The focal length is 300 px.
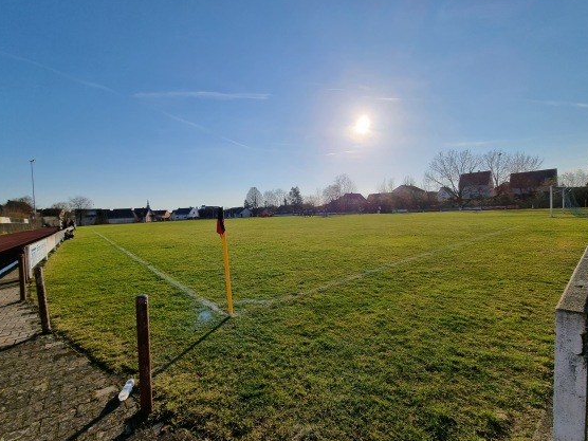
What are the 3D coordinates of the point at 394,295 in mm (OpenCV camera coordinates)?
(2102, 1582, 6219)

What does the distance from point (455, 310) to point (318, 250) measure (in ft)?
25.6

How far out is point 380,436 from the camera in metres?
2.46

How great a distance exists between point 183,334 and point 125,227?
47.9m

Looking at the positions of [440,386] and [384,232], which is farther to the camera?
[384,232]

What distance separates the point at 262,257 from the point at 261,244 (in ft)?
13.8

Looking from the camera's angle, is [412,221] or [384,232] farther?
[412,221]

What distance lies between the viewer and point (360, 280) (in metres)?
7.48

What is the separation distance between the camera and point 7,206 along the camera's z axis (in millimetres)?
66161

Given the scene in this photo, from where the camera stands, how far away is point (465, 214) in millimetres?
45600

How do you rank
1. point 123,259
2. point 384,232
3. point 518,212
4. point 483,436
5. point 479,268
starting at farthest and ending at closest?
point 518,212 > point 384,232 > point 123,259 > point 479,268 > point 483,436

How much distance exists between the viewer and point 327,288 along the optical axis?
6957 mm

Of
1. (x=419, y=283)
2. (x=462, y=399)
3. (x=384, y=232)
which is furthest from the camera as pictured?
(x=384, y=232)

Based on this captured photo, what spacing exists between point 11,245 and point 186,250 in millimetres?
14959

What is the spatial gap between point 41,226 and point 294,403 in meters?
72.4

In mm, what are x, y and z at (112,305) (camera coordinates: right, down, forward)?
(-3990, 1870, 6345)

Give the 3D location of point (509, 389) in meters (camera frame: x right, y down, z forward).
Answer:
(2.18, 1.73, 3.05)

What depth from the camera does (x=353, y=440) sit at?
8.00 ft

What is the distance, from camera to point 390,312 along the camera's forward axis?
17.3ft

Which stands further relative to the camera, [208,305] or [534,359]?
[208,305]

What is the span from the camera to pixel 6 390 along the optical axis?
330cm

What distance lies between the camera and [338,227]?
25714mm

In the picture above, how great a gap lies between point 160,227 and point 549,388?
42455 millimetres
